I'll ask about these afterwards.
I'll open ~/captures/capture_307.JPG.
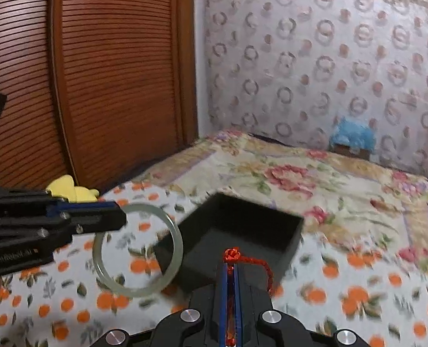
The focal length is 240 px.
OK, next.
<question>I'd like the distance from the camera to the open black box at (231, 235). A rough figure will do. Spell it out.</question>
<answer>thirty-three centimetres</answer>
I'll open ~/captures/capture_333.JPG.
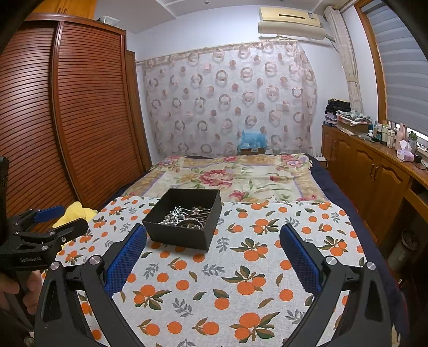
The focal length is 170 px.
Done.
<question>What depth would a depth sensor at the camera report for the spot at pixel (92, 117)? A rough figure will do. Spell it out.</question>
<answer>eighty-two centimetres</answer>
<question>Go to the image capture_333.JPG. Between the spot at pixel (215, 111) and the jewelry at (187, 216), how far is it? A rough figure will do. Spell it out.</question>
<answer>one hundred ninety centimetres</answer>
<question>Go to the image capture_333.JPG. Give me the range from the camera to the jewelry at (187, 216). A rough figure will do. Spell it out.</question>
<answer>thirty-six centimetres</answer>
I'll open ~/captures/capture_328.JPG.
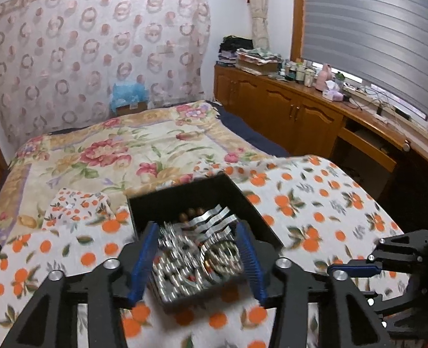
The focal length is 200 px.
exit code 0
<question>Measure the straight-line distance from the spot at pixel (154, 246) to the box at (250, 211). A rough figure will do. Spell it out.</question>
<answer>fourteen centimetres</answer>
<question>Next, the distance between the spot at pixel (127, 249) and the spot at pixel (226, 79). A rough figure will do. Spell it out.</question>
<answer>two hundred fifteen centimetres</answer>
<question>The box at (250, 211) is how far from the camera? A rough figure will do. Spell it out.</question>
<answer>twenty-two centimetres</answer>
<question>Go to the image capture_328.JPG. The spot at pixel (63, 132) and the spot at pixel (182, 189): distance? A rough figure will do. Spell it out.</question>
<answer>one hundred twenty-six centimetres</answer>
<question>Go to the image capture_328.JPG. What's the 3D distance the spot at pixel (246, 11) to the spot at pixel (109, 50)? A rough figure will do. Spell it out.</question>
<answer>one hundred sixty centimetres</answer>
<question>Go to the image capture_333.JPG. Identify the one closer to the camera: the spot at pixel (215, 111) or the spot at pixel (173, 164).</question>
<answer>the spot at pixel (173, 164)</answer>
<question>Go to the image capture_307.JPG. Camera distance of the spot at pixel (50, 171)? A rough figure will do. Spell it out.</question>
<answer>eighty centimetres</answer>
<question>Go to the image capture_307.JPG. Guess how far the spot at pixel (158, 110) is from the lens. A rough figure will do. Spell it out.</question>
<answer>one hundred twenty-four centimetres</answer>
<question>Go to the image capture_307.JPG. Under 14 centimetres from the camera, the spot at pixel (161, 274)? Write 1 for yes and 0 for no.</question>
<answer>0</answer>
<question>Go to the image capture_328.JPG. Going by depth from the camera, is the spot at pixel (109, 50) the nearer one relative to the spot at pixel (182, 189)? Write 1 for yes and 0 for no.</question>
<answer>0</answer>
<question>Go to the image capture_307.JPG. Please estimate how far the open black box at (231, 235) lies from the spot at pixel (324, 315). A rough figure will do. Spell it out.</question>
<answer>seventeen centimetres</answer>
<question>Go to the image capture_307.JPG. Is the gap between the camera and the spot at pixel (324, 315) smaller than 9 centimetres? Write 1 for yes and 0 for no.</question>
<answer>0</answer>
